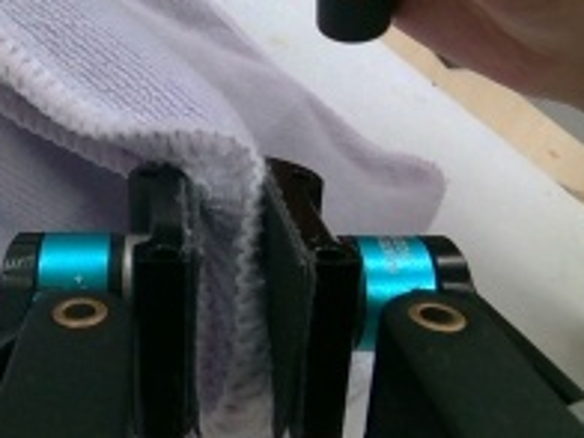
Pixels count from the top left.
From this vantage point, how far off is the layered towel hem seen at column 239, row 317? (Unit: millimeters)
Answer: 89
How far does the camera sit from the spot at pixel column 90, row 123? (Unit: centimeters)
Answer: 9.2
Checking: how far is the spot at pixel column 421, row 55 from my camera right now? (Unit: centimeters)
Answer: 39.4
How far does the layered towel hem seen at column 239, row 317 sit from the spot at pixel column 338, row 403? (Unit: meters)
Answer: 0.017
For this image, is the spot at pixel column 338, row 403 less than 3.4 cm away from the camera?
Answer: No
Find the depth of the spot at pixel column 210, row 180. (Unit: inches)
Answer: 3.6
